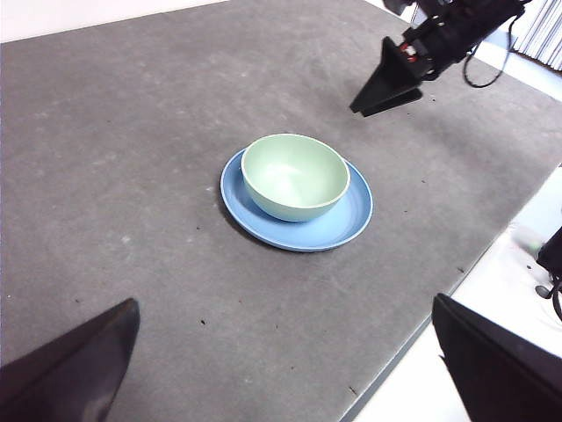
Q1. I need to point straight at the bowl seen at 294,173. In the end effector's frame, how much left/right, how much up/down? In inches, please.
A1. right: 0.3 / down: 3.0

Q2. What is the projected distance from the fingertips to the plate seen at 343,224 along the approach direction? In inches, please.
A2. 14.5

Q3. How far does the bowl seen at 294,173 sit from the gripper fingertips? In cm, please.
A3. 44.6

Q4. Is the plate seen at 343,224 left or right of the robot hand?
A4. right

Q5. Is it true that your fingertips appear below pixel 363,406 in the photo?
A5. no

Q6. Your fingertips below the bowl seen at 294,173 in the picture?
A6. yes

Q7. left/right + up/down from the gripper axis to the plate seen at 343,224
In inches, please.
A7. right: 2.8 / down: 4.9

